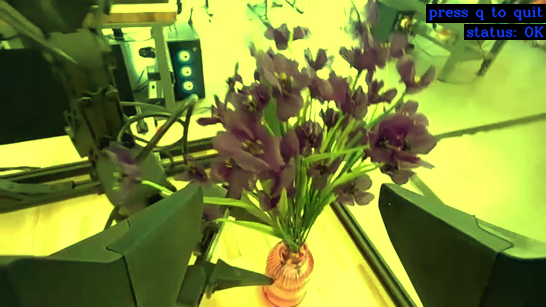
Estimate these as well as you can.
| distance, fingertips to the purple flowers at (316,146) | 10.6 centimeters. |
